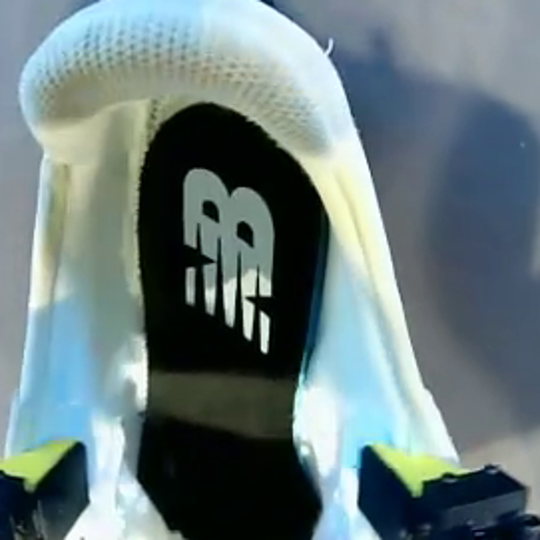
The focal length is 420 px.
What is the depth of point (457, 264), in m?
0.165
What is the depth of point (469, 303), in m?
0.170
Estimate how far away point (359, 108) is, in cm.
15.0
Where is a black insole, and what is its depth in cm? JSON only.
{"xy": [232, 218], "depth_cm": 12.3}
